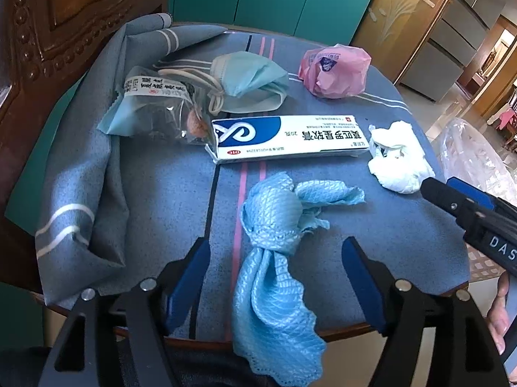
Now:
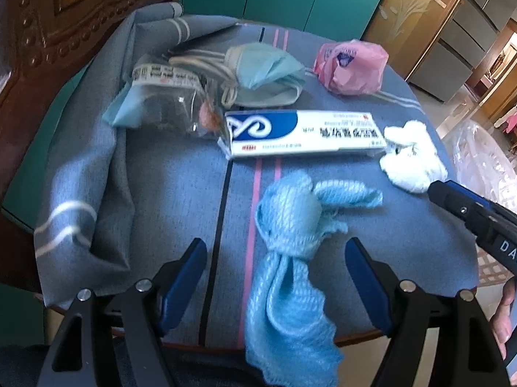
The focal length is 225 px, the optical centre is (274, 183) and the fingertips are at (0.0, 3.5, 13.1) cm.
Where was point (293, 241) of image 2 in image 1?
[273, 235]
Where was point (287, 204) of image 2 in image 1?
[268, 202]
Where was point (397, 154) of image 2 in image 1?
[384, 156]
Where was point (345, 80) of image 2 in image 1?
[328, 84]
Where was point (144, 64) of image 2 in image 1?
[135, 76]
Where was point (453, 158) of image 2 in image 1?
[440, 156]
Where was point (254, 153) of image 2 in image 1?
[239, 157]
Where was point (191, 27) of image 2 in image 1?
[179, 37]
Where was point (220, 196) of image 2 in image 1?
[208, 199]
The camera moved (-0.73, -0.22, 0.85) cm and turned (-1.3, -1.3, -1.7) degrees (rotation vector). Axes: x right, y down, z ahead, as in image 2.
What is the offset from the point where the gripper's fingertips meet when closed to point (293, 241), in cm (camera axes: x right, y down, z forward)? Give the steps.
Same point in image 1: (273, 235)
Lens distortion: small
With the camera's turn undone = (273, 235) rotated by (1.3, 1.3, 1.7) degrees = (277, 230)
Shift in x = 277 − 293 = -16 px
Pixels from centre = 277 − 274 = 3 px
Depth = (focal length × move right − pixels from centre × move ahead) ÷ shift = (225 × (-0.73) − 3 × 0.85) ÷ (-16) = (-164.25 − 2.55) ÷ (-16) = -166.8 ÷ (-16) = 10.4 cm
Right of the camera = (x − centre x) × depth ÷ focal length = (293 − 274) × 10.4 ÷ 225 = 0.9 cm
Down from the camera = (y − centre y) × depth ÷ focal length = (241 − 183) × 10.4 ÷ 225 = 2.7 cm
Offset = (right, down, depth) − fingertips = (0.9, 2.7, 10.4) − (0.0, 3.5, 13.1) = (0.9, -0.8, -2.7) cm
Between the fingers? maybe
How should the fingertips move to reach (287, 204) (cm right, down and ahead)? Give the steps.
Same point in image 1: (268, 202)
Lens distortion: too large to triangulate
Depth by eye ≈ 11.5 cm
Right of the camera = (x − centre x) × depth ÷ focal length = (287 − 274) × 11.5 ÷ 225 = 0.7 cm
Down from the camera = (y − centre y) × depth ÷ focal length = (204 − 183) × 11.5 ÷ 225 = 1.1 cm
Offset = (right, down, depth) − fingertips = (0.7, 1.1, 11.5) − (0.0, 3.5, 13.1) = (0.7, -2.4, -1.6) cm
Between the fingers? no
